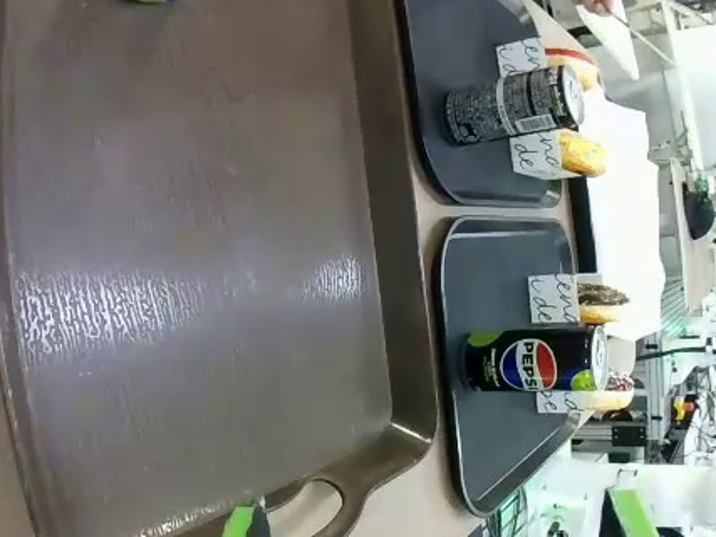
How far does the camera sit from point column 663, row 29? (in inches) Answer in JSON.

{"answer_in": 132.1}

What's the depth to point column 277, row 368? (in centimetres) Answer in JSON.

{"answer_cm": 33.0}

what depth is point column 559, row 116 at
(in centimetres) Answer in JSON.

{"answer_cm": 47.1}

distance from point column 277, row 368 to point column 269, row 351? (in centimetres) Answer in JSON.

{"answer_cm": 1.1}

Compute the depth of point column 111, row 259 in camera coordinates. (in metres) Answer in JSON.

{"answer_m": 0.256}

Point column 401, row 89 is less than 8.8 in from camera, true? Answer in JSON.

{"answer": false}

